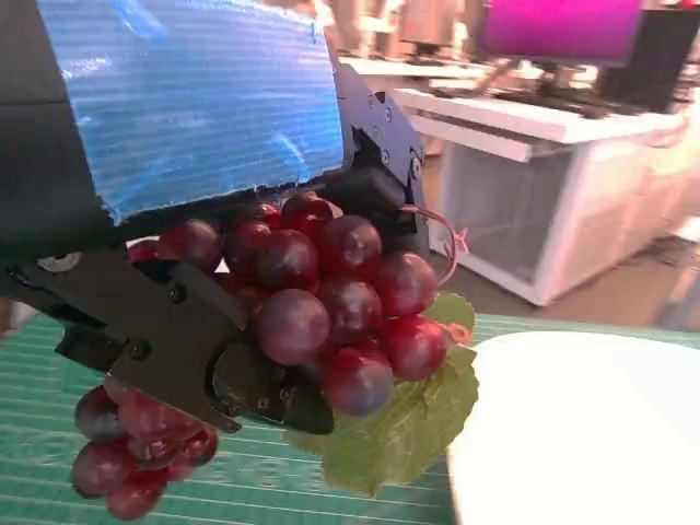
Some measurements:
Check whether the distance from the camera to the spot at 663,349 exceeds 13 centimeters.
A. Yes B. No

A. Yes

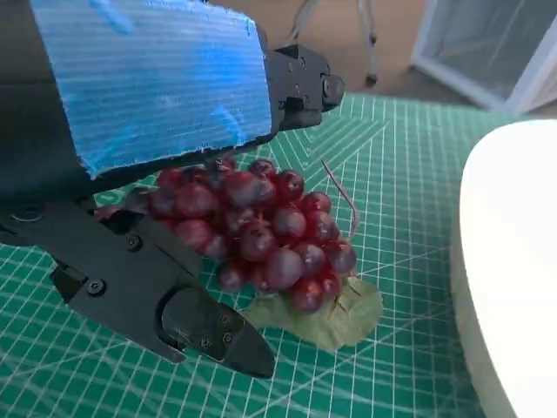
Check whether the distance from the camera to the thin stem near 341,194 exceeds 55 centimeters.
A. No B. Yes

A. No

